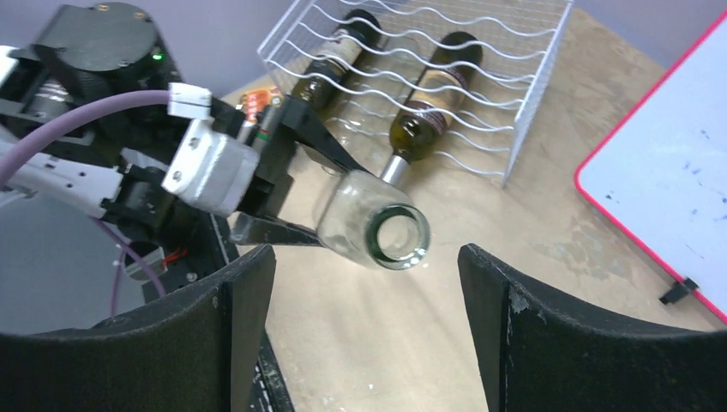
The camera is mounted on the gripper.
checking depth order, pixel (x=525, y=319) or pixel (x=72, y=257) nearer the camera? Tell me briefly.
Pixel (x=525, y=319).
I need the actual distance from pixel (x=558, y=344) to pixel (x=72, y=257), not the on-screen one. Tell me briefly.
Best guess: 756 mm.
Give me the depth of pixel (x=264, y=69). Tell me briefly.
The camera is 757 mm from pixel (x=264, y=69).
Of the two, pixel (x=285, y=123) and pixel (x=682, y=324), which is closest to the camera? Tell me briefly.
Going with pixel (x=285, y=123).
